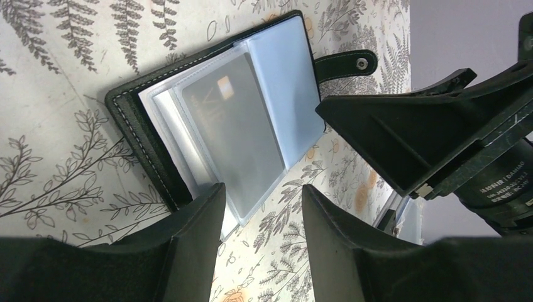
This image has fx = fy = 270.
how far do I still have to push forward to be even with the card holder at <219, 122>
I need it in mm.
28
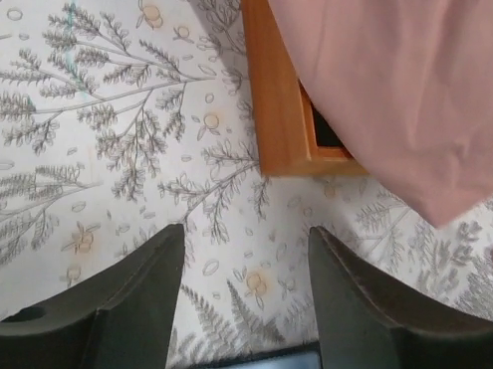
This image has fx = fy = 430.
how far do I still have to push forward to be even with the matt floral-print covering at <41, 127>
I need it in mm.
66
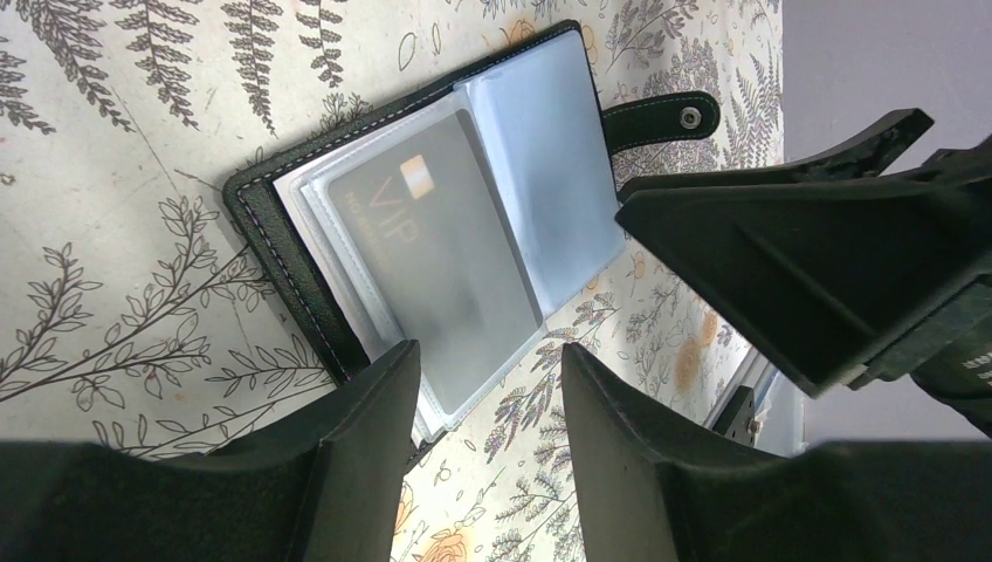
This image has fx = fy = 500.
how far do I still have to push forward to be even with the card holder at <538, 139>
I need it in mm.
77
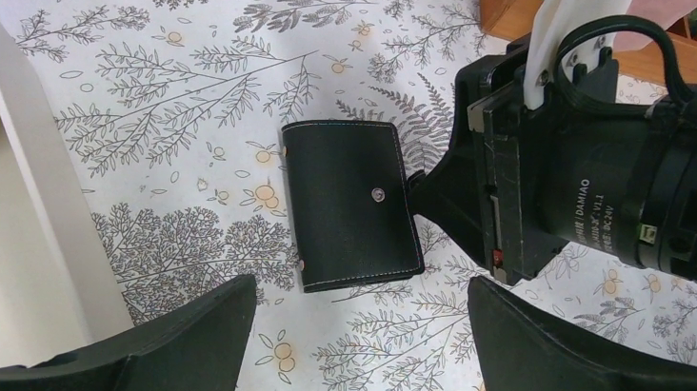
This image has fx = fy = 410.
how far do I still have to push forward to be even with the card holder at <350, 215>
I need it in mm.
86
